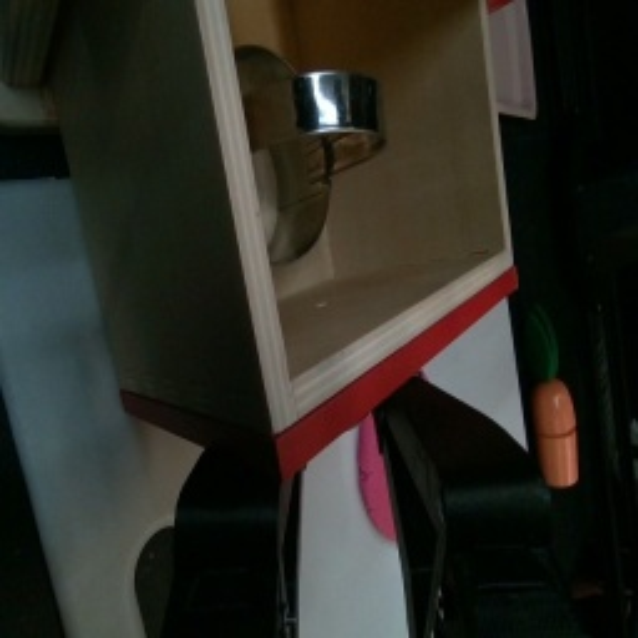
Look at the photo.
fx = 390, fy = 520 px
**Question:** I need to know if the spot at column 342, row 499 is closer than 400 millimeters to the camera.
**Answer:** yes

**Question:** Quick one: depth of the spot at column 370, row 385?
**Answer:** 3.3 inches

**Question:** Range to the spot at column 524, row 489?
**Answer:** 2.8 inches

